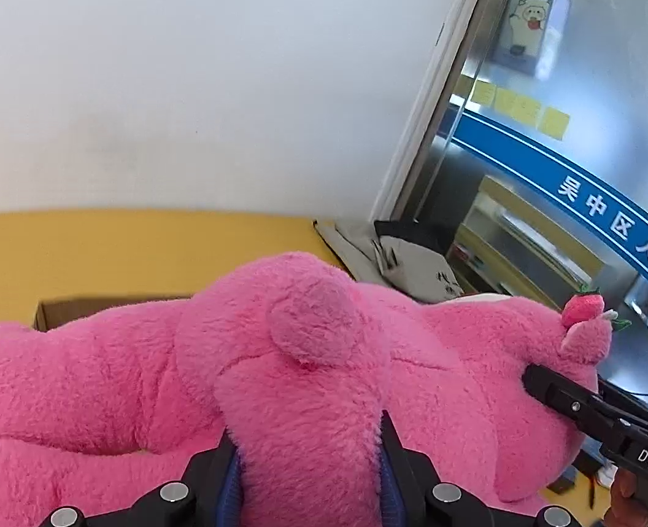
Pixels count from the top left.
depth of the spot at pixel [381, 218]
about 1.14 meters
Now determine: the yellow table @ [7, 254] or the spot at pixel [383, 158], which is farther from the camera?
the spot at pixel [383, 158]
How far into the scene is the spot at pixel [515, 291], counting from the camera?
about 0.86 meters
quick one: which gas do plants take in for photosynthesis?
Carbon dioxide
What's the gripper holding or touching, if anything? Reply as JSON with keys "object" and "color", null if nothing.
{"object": "plush toy", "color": "pink"}
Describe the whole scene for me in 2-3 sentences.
A large pink plush toy fills the lower part of the view, with black gripper jaws around part of it and another black gripper at its right end. Behind it are a yellow surface with some folded grey-beige fabric on it and a plain white wall. On the right is a glass door or panel with a blue strip, white Chinese characters and yellow sticky notes.
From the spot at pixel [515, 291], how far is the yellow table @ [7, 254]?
about 1.10 meters
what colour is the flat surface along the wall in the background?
Yellow
